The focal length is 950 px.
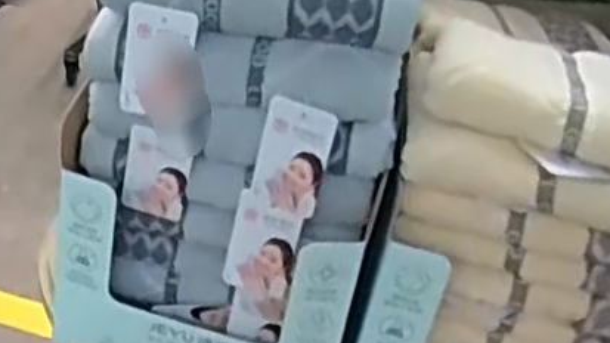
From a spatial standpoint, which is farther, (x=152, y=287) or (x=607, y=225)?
(x=152, y=287)

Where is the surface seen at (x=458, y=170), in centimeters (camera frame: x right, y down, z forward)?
(8.9, 0.0, 57.5)

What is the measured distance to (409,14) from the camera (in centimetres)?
54.4

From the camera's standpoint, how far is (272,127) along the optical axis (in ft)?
1.83

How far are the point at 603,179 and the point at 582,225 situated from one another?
0.097 feet

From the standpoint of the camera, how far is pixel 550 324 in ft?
2.02

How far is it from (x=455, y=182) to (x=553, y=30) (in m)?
0.31

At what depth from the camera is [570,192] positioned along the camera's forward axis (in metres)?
0.55

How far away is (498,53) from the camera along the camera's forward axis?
0.59 meters

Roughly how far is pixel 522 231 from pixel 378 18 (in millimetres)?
155

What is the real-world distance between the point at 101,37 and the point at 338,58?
0.14 m

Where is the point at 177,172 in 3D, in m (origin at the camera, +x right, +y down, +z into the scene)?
(-0.079, 0.000, 0.587)

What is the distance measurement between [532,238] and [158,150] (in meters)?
0.23

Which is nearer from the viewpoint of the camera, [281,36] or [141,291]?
[281,36]

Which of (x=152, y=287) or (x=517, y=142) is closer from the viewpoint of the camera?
(x=517, y=142)

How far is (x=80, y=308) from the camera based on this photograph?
639mm

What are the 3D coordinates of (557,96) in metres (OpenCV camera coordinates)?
(0.141, -0.042, 0.563)

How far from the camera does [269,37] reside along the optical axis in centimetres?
54.8

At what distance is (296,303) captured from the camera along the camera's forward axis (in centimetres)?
59.7

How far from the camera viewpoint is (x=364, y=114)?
56.3cm
